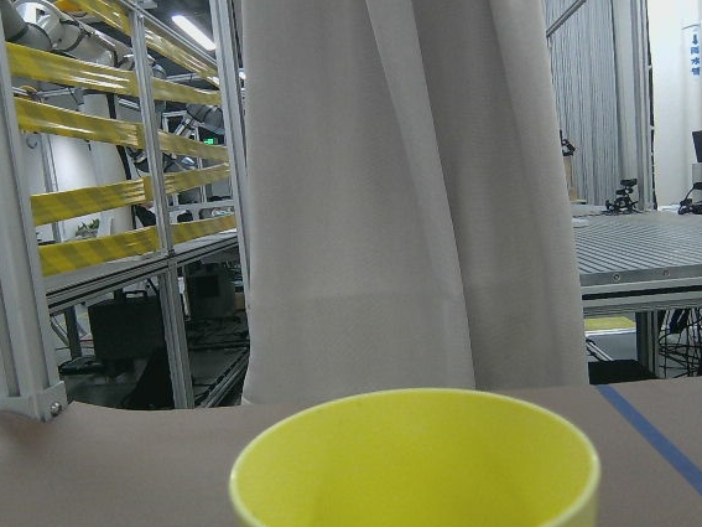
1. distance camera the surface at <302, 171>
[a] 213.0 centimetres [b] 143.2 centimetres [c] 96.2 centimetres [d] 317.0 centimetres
c
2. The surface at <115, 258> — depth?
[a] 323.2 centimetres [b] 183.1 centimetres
b
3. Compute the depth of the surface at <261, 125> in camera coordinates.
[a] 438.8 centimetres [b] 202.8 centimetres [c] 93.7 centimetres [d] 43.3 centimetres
c
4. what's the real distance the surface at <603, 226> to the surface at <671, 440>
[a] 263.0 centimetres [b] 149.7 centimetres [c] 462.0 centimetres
b
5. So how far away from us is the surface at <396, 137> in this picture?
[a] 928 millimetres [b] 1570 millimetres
a
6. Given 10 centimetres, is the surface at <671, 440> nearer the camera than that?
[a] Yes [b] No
b
